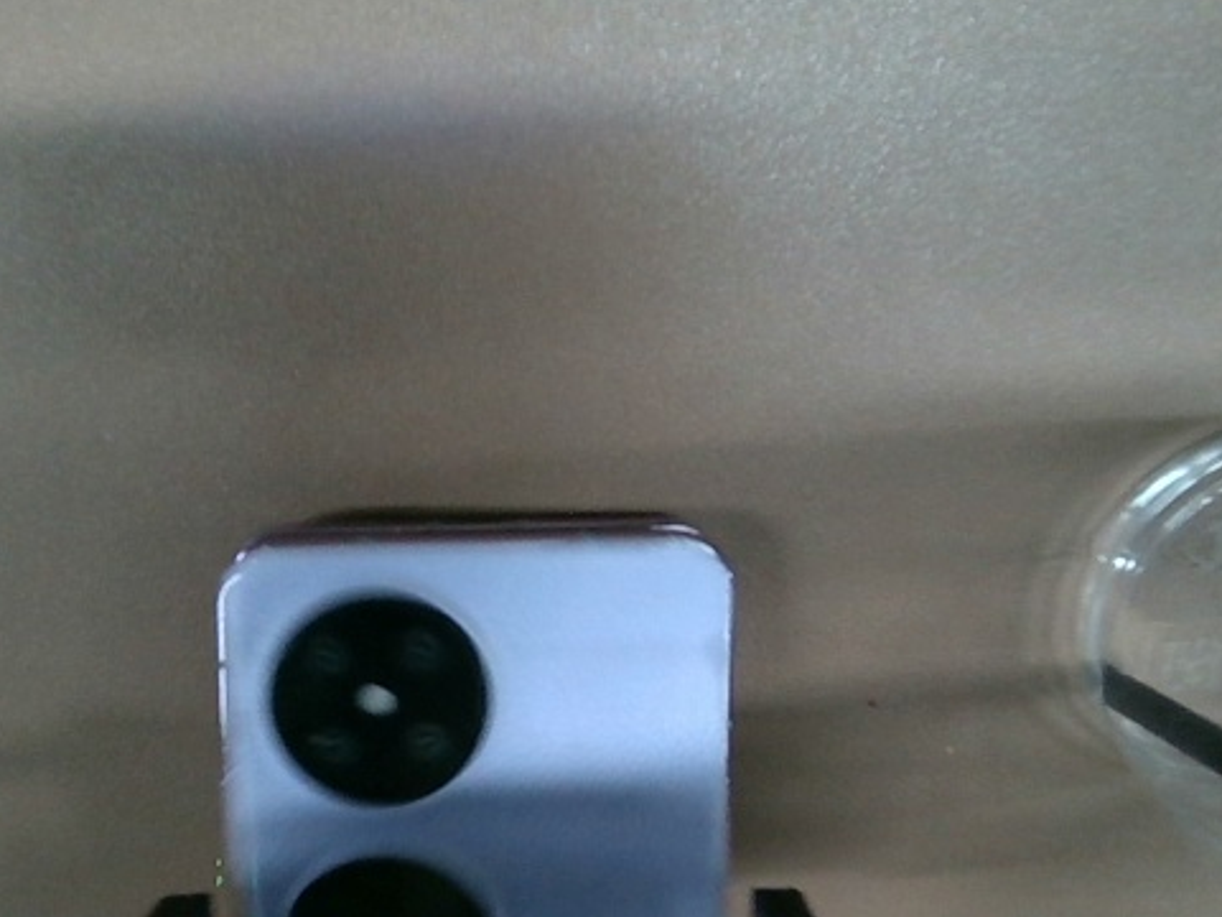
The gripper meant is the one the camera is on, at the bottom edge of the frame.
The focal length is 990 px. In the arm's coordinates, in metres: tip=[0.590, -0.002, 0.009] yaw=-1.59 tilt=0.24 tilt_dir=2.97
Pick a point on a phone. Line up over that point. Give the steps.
Phone: pixel (477, 806)
Going straight down, the gripper lands at: (483, 915)
Offset right in the image ≈ 0.000 m
Offset up in the image ≈ 0.027 m
Image right, in the arm's axes = (cos(yaw), sin(yaw)) = (cos(-1.59), sin(-1.59)) = (-0.019, -1.000)
Image up, in the arm's axes = (-sin(yaw), cos(yaw)) = (1.000, -0.019)
Move = offset right × image right + offset up × image up = 0.000 × (-0.019, -1.000) + 0.027 × (1.000, -0.019) = (0.027, -0.001) m
Target = tip + move = (0.590, -0.002) + (0.027, -0.001) = (0.617, -0.003) m
Length of the move = √(0.027² + (-0.001)²) = 0.027 m
Already lined up (within 0.02 m)? 0.027 ≥ 0.02, so no
